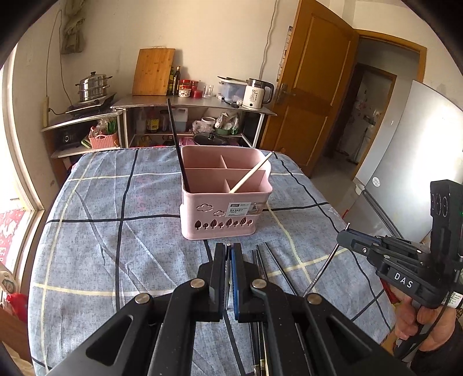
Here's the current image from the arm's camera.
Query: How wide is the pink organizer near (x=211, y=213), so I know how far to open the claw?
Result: ~13.9 centimetres.
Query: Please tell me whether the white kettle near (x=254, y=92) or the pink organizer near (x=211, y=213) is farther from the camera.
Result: The white kettle.
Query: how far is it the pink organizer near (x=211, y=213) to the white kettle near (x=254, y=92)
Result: ~115.4 centimetres.
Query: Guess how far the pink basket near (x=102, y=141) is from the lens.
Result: ~96.4 centimetres.
